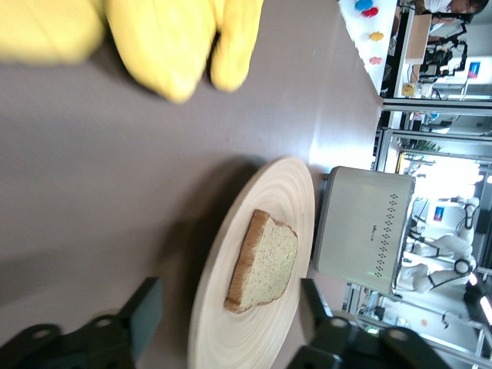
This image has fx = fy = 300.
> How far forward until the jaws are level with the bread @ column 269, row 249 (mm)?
132 millimeters or so.
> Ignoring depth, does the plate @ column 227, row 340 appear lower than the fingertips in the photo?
Yes.
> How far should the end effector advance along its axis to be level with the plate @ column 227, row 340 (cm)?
Approx. 12.3 centimeters.
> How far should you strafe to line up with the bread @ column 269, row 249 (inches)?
Probably 1.2 inches right.
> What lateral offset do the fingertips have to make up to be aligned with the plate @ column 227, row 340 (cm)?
1.0 centimeters left, more or less.
